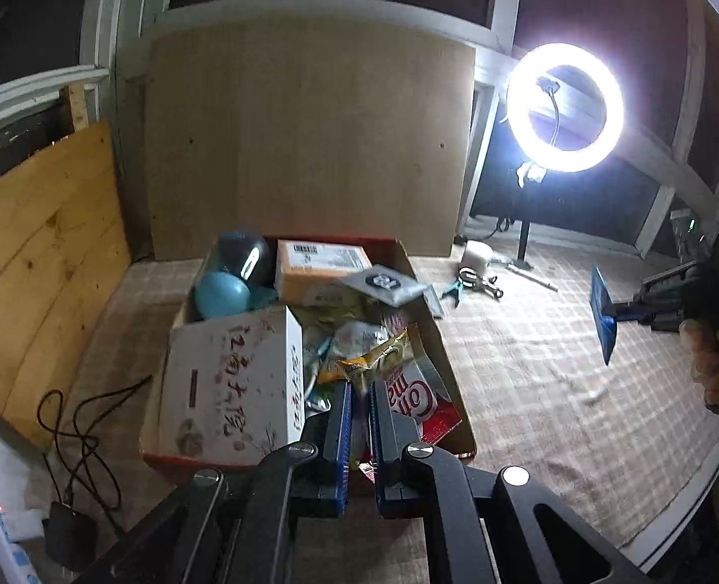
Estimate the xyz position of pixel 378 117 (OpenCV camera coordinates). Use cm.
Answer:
(3.0, -27.8, 43.5)

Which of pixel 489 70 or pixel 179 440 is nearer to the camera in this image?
pixel 179 440

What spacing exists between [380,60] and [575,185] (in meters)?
0.651

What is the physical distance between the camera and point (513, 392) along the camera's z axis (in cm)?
34.2

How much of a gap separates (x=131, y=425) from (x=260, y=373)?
20.0cm

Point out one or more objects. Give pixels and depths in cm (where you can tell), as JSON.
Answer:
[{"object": "snack bag", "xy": [418, 395], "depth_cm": 13.5}, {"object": "box", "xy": [459, 418]}]

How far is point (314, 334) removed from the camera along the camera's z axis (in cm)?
30.3

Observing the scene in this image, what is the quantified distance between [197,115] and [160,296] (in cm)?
29.2

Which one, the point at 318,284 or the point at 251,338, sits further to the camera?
the point at 318,284

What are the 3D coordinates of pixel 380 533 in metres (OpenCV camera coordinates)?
(0.018, 0.210, 0.208)

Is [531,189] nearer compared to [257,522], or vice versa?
[257,522]

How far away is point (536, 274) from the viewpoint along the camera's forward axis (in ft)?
1.885

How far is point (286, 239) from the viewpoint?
0.386 metres

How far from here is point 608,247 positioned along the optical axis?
79.3 cm

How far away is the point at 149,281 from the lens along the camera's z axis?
432mm

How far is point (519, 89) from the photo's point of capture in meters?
0.395

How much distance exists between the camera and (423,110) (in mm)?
438

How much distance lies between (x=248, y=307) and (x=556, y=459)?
1.296 feet
